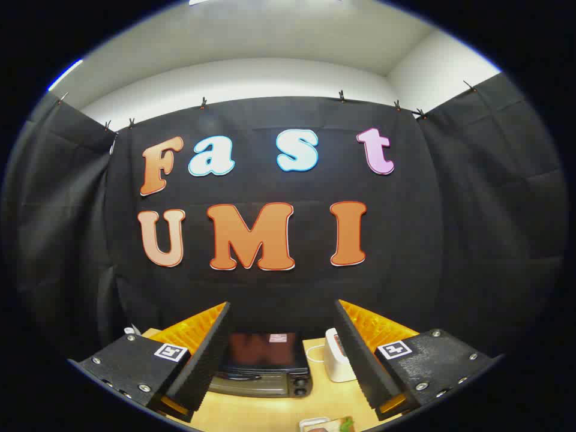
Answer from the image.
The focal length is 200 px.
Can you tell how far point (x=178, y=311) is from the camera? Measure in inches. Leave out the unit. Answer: 28.2
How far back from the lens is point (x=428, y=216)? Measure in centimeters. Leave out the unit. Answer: 76.7
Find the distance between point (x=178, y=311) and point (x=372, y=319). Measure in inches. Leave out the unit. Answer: 37.3
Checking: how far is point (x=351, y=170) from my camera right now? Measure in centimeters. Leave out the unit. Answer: 80.8
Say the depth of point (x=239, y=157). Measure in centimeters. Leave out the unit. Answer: 81.8
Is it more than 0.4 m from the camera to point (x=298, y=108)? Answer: Yes
